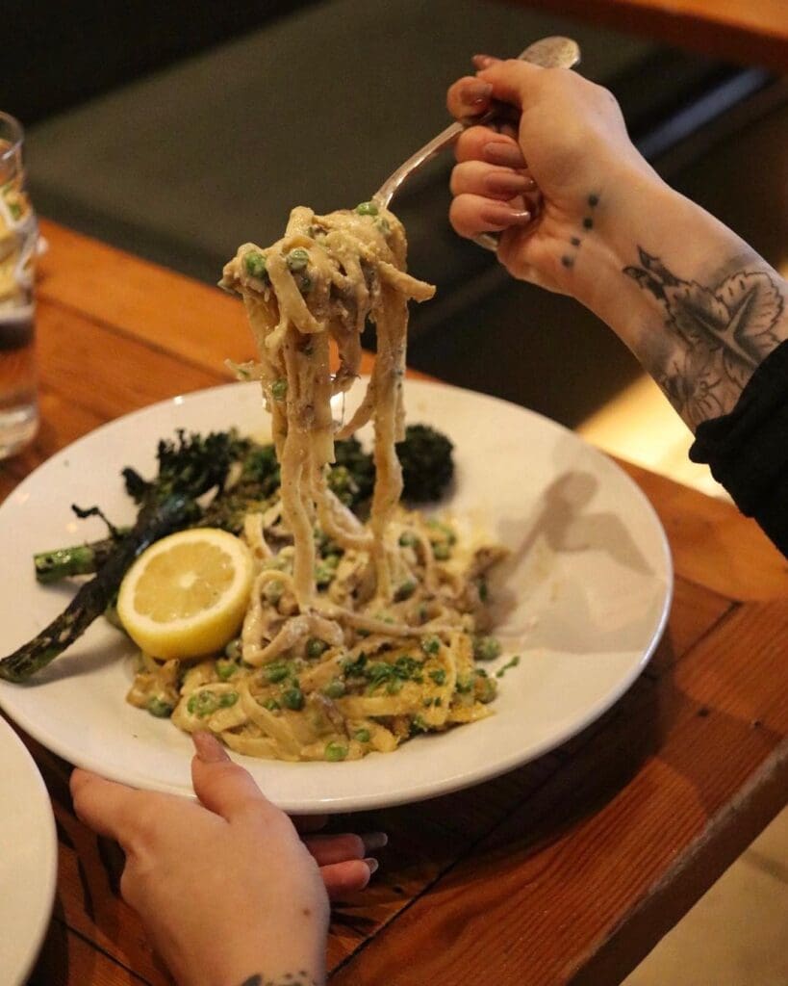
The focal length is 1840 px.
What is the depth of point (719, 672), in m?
0.78
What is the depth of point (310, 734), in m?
0.73
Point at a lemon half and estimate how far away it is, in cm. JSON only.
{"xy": [187, 593], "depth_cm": 77.3}
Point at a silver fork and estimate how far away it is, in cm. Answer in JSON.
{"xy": [451, 133], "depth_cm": 80.5}
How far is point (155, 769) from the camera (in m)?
0.68
